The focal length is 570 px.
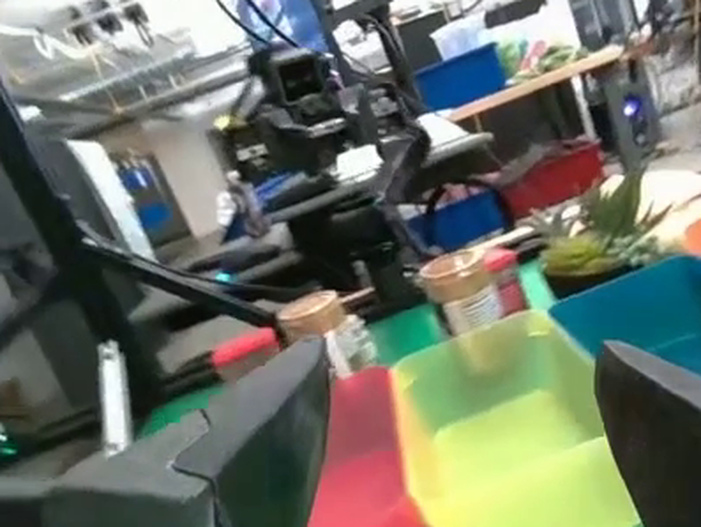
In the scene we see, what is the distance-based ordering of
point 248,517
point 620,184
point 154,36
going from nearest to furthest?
point 248,517 < point 620,184 < point 154,36

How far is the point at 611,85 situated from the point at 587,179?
0.52m

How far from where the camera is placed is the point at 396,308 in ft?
2.55

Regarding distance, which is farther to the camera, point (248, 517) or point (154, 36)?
point (154, 36)

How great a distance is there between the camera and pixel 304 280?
1.19 meters

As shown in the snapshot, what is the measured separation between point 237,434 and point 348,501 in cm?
38.2

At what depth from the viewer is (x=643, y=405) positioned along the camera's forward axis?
8.4cm

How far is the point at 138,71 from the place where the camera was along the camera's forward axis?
14.092 feet

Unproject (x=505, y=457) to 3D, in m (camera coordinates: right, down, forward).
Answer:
(0.110, 0.136, 0.396)

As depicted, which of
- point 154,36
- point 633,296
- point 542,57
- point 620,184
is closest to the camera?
point 633,296

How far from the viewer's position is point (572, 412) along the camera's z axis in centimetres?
40.4

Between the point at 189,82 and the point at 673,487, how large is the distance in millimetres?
4641

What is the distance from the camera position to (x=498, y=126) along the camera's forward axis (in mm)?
3720

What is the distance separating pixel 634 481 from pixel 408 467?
24.7 cm

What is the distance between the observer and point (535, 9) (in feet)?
10.33

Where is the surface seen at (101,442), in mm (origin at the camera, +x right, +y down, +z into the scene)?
(-303, 221, 745)

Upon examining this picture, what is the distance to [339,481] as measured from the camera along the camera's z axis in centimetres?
45.0

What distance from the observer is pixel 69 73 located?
13.953 feet

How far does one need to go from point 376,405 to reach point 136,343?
0.44m

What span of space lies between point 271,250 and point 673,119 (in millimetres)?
4625

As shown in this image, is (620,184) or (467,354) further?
(620,184)

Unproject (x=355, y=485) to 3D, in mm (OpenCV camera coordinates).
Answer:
(5, 167, 437)

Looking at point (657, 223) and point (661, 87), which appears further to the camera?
point (661, 87)
